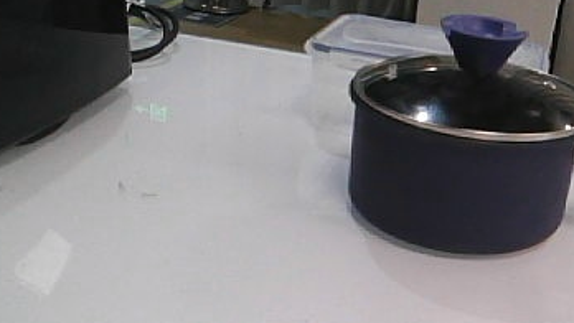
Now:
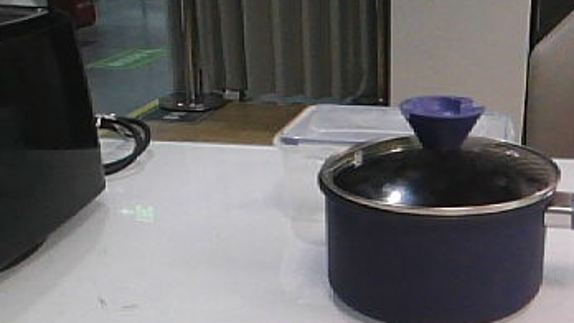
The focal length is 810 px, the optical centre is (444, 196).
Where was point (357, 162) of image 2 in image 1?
[390, 75]
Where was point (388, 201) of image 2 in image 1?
[419, 118]
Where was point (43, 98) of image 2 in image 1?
out of view
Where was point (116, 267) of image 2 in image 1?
[136, 155]
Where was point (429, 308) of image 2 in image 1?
[448, 231]
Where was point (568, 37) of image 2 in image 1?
out of view
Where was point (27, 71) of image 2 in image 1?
out of view
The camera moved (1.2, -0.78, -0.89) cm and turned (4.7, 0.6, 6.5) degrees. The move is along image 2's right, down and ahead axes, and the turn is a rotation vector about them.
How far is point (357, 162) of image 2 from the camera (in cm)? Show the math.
Same point in image 1: (390, 75)
Lens distortion: small
Corrected for the turn = (390, 75) rotated by (-4.7, -0.6, -6.5) degrees = (372, 149)
Shift in x = 372 - 357 = 15 px
Pixels from centre = 372 - 444 = -72 px
Depth = (focal length * move right - pixels from centre * move ahead) / shift = (810 * 1.2 - (-72) * (-0.89)) / 15 = (972 - 64.08) / 15 = 907.92 / 15 = 60.5 cm
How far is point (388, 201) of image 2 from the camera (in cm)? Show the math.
Same point in image 1: (419, 118)
Lens distortion: small
Corrected for the turn = (419, 118) rotated by (-4.7, -0.6, -6.5) degrees = (406, 188)
Shift in x = 406 - 388 = 18 px
Pixels from centre = 406 - 444 = -38 px
Depth = (focal length * move right - pixels from centre * move ahead) / shift = (810 * 1.2 - (-38) * (-0.89)) / 18 = (972 - 33.82) / 18 = 938.18 / 18 = 52.1 cm
